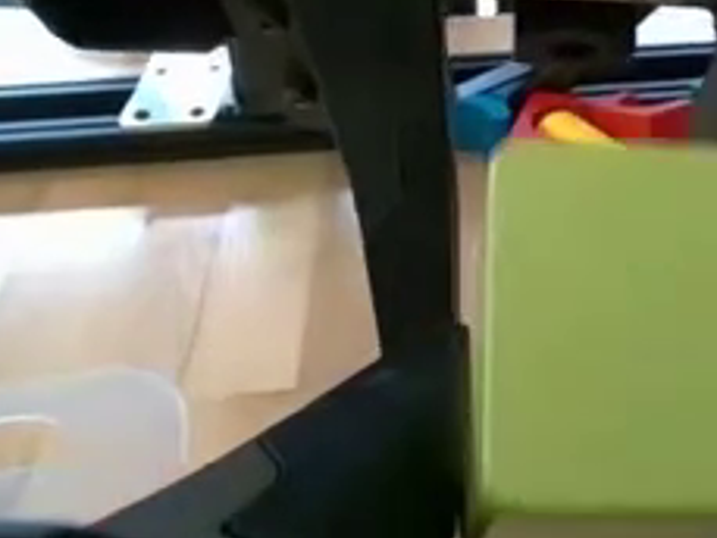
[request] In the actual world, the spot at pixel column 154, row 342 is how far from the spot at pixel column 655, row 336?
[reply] 39.1 cm
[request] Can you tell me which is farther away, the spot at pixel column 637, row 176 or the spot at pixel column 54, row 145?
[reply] The spot at pixel column 54, row 145
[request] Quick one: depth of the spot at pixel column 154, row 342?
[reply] 45.4 cm
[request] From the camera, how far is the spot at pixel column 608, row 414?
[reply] 7.8 cm
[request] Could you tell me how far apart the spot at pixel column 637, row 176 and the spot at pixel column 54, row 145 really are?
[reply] 52.9 cm
